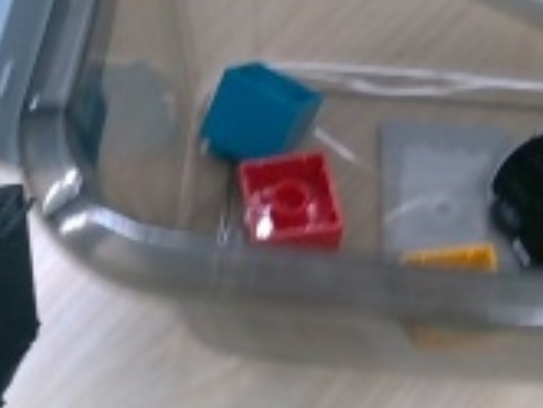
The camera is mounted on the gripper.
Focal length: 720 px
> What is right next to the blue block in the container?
A red block is right next to the blue block.
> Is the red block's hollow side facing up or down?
The red block's hollow side is facing up.
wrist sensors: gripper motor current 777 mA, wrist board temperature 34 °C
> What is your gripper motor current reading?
My gripper motor current reading is 777 mA.
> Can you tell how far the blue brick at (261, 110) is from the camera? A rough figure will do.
26 cm
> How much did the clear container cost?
I can't tell from the photo how much the clear container cost.
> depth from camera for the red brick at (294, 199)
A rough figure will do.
26 cm
